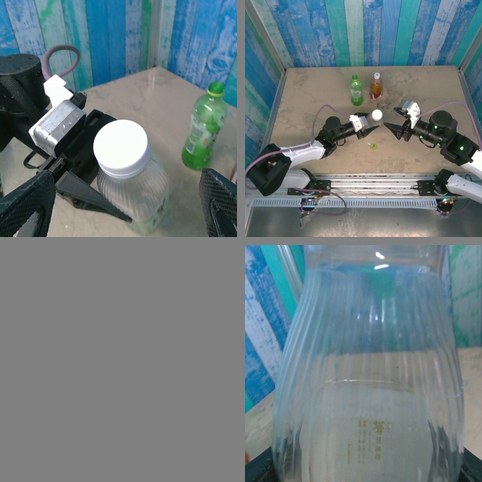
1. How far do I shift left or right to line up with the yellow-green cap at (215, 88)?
6.5 inches right.
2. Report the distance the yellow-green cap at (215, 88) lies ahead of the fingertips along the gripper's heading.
Roughly 11.3 inches.
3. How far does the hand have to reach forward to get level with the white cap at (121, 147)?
Roughly 1.7 inches.
